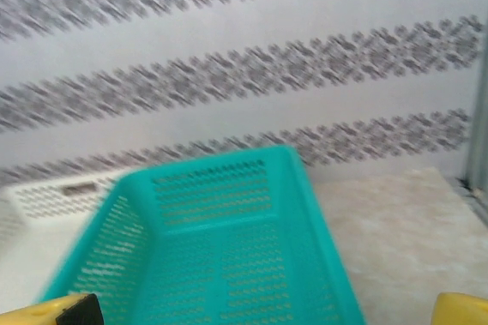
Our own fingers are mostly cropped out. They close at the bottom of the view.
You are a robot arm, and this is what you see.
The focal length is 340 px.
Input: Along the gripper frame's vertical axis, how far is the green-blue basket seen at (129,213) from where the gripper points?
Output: down by 6.6 inches
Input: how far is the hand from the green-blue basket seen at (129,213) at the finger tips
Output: 16.3 inches
